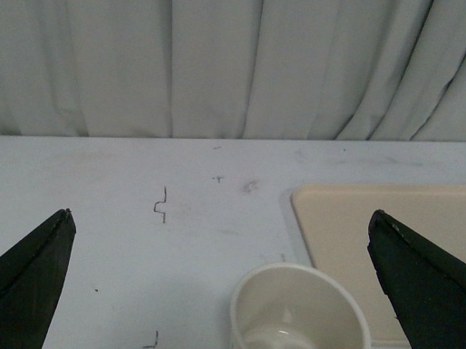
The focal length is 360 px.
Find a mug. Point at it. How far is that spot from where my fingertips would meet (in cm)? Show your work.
Where the fingertips would meet: pixel (212, 213), depth ≈ 10.2 cm
Mug: pixel (299, 313), depth ≈ 31.9 cm
Ahead = object depth - fingertip depth = 31.9 - 10.2 = 21.7 cm
Right of the fingertips ≈ 9.7 cm
Down from the fingertips ≈ 13.6 cm
Distance = √(ahead² + right² + down²) = √(21.7² + 9.7² + 13.6²) = 27.4 cm
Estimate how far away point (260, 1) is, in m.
0.47
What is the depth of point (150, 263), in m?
0.40
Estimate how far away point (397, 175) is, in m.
0.54
